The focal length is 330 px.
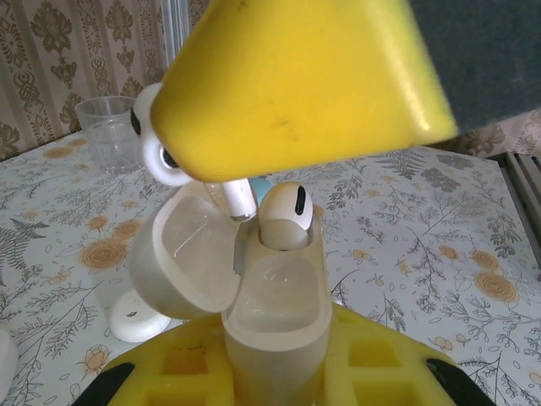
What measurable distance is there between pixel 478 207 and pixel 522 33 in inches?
19.14

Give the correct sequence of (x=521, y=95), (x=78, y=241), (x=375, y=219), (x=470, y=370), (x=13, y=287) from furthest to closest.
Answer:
(x=375, y=219), (x=78, y=241), (x=13, y=287), (x=470, y=370), (x=521, y=95)

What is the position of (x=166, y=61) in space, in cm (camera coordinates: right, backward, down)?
(-25.0, -76.7, -33.3)

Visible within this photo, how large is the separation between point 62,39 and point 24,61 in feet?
0.243

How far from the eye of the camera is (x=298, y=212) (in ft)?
0.284

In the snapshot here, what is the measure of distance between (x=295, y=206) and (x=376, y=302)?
0.834 ft

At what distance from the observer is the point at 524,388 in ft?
0.811

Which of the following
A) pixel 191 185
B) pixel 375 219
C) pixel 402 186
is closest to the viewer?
pixel 191 185

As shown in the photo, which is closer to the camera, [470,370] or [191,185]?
[191,185]

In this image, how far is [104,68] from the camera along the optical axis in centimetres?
61.3

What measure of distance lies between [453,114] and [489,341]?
0.314 metres

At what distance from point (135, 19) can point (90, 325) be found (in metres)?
0.617

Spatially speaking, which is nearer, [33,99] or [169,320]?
[169,320]

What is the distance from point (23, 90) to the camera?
1.613ft

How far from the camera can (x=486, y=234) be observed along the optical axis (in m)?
0.405

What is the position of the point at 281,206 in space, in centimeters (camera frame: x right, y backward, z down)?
(0.2, -8.7, 0.1)

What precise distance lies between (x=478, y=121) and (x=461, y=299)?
329 millimetres

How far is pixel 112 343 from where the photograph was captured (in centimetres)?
25.5

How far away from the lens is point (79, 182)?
442mm

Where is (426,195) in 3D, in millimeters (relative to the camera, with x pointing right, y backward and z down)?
(220, -471, -11)

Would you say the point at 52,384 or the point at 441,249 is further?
the point at 441,249

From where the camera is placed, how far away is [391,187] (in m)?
0.486

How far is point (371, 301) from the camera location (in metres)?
0.307
